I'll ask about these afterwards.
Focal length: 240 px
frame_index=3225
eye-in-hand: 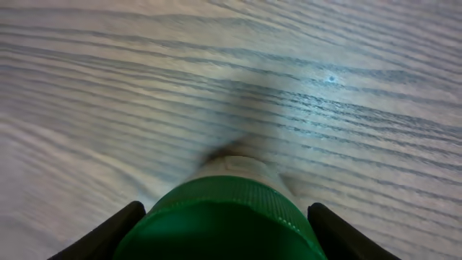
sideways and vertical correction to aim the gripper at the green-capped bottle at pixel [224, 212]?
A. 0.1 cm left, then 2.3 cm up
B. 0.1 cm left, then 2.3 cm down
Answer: A
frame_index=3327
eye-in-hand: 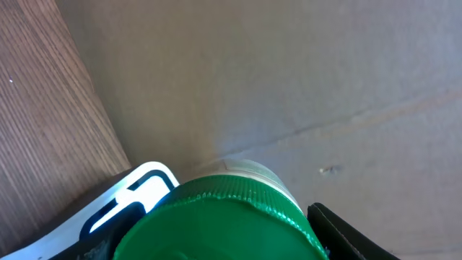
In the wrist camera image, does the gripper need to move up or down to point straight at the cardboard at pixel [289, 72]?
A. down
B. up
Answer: B
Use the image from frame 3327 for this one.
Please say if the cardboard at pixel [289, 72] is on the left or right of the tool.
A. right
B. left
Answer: A
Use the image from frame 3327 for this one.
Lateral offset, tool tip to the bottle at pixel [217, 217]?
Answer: 0.3 cm left.
